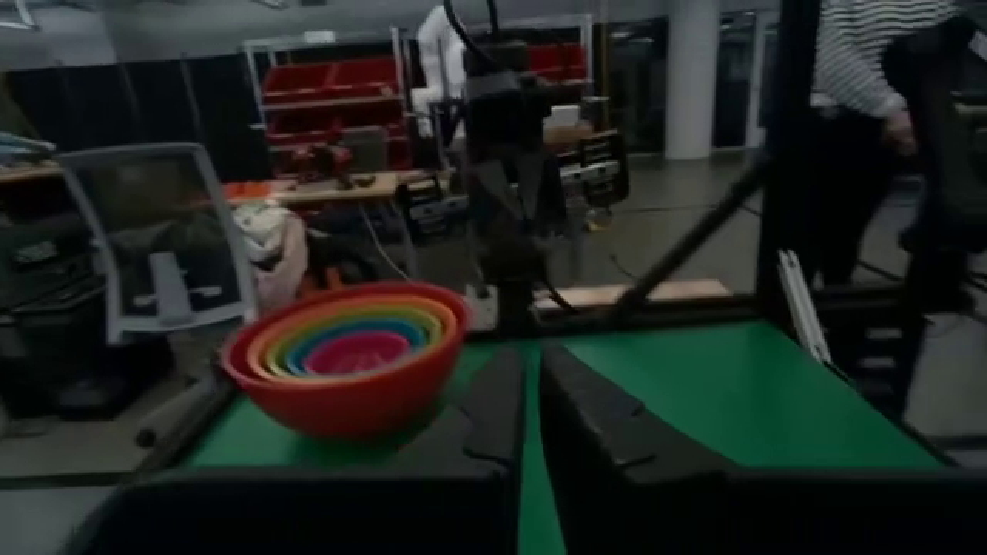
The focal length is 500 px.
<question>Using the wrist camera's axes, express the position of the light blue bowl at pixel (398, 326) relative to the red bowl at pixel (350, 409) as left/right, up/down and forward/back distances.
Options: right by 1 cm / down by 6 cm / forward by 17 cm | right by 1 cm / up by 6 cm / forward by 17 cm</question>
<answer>right by 1 cm / up by 6 cm / forward by 17 cm</answer>
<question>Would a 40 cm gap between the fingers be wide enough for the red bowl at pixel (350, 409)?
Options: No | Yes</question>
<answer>Yes</answer>
